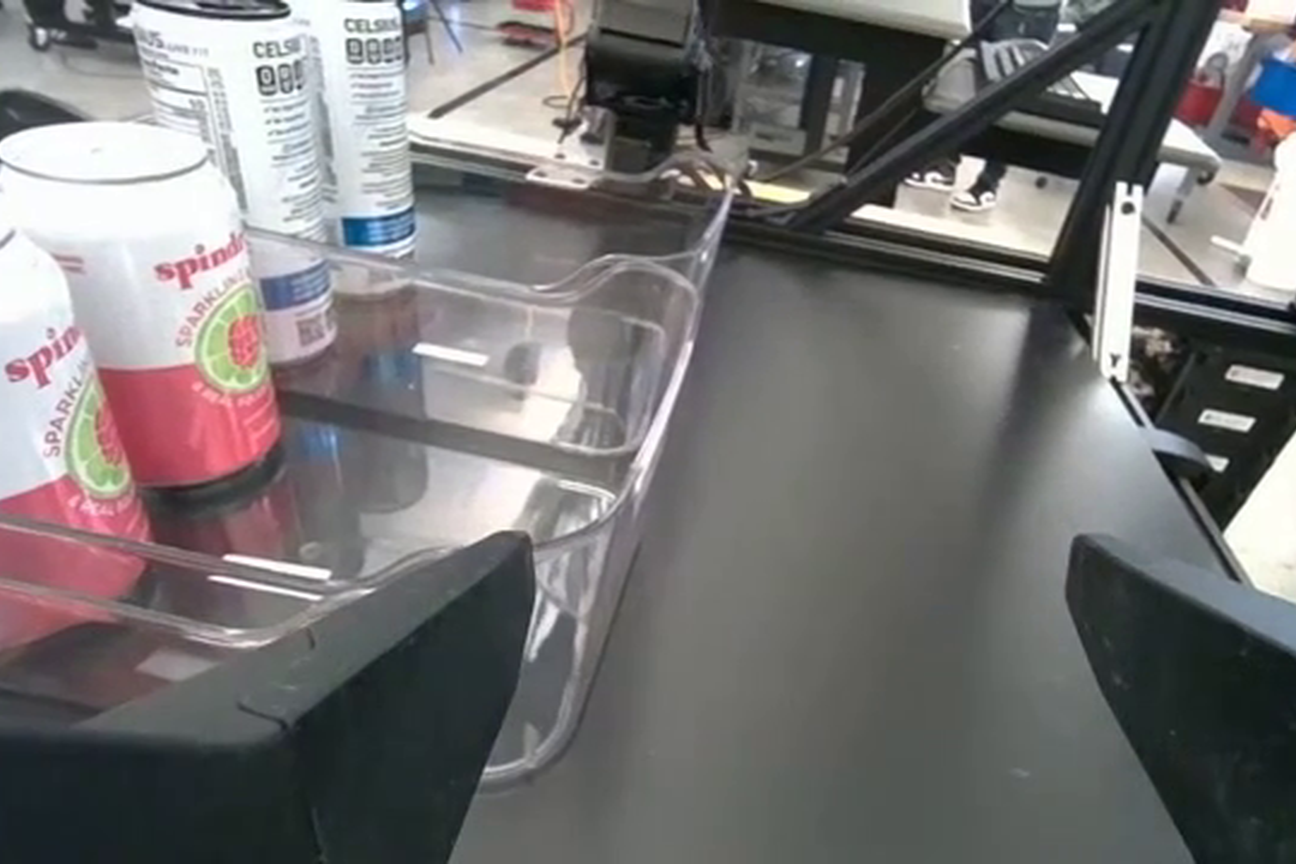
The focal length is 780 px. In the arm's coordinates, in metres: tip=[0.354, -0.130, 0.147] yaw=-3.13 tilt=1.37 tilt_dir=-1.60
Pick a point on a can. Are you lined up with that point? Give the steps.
Can: pixel (116, 195)
Going straight down, the gripper lands: below the image
Error right in the image ≈ -0.207 m
Error up in the image ≈ 0.165 m
Image right, in the arm's axes = (cos(yaw), sin(yaw)) = (cos(-3.13), sin(-3.13)) = (-1.000, -0.012)
Image up, in the arm's axes = (-sin(yaw), cos(yaw)) = (0.012, -1.000)
Move = error right × image right + error up × image up = -0.207 × (-1.000, -0.012) + 0.165 × (0.012, -1.000) = (0.209, -0.163) m
Target = tip + move = (0.354, -0.130) + (0.209, -0.163) = (0.563, -0.293) m
Length of the move = √(0.209² + (-0.163)²) = 0.265 m
Lined up (within 0.02 m)? 0.265 ≥ 0.02, so no
